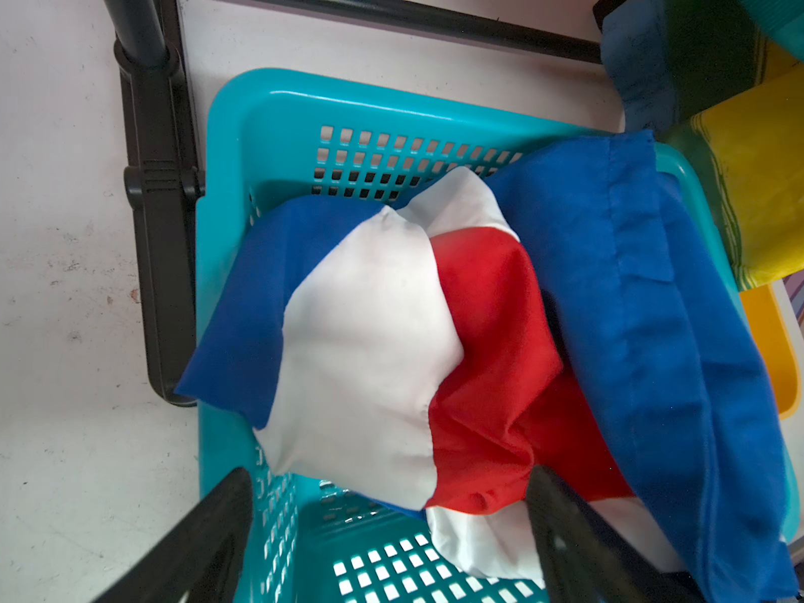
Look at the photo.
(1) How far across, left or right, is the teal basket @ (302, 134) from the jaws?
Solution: About 1.8 in to the left, I think.
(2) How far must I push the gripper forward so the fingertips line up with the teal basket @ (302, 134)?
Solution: Close to 5.0 in.
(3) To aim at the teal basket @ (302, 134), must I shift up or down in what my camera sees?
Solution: I'd say up.
